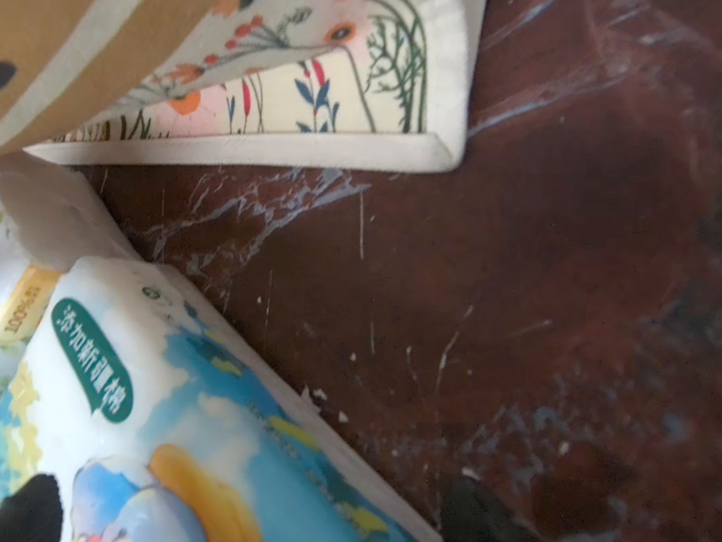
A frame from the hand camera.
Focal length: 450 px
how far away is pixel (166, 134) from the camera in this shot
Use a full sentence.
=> Pixel (166, 134) appears at a camera distance of 0.193 metres.
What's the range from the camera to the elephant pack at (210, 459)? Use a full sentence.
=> The camera is separated from the elephant pack at (210, 459) by 0.098 metres.
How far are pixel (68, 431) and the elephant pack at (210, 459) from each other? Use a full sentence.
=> A straight line from pixel (68, 431) to the elephant pack at (210, 459) would be 0.050 metres long.
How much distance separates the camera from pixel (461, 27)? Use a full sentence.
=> Looking through the camera, pixel (461, 27) is about 0.133 metres away.
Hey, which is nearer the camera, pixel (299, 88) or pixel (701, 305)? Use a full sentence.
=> Of pixel (299, 88) and pixel (701, 305), the camera is closer to pixel (701, 305).
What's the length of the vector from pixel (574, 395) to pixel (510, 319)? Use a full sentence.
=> From pixel (574, 395) to pixel (510, 319) it is 0.022 metres.
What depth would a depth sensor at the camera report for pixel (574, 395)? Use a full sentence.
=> The depth of pixel (574, 395) is 0.132 metres.
